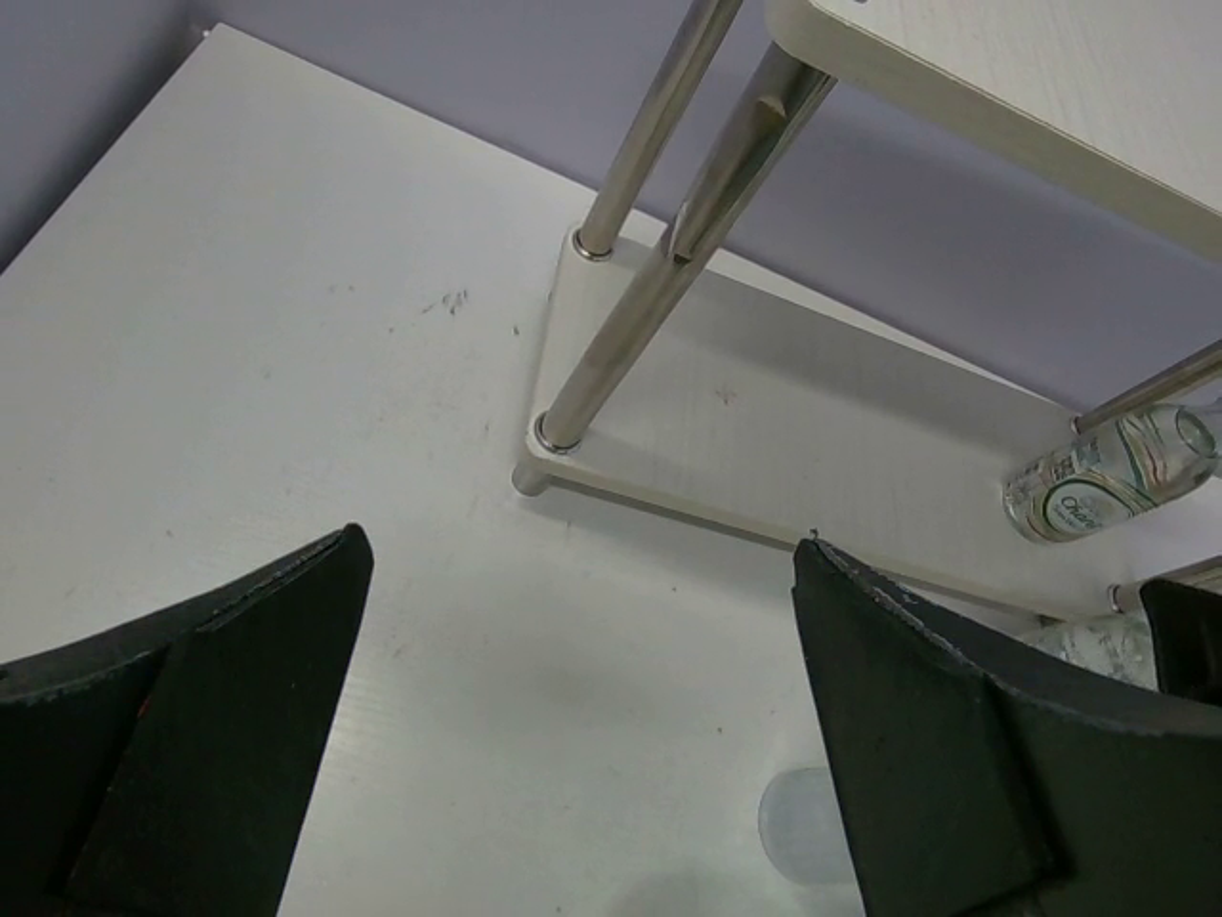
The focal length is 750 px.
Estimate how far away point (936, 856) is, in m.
0.085
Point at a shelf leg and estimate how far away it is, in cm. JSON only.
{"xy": [787, 90], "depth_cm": 24.0}
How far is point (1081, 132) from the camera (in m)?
0.237
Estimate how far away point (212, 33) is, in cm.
57.3
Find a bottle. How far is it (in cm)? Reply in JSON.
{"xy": [1152, 457], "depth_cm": 47.3}
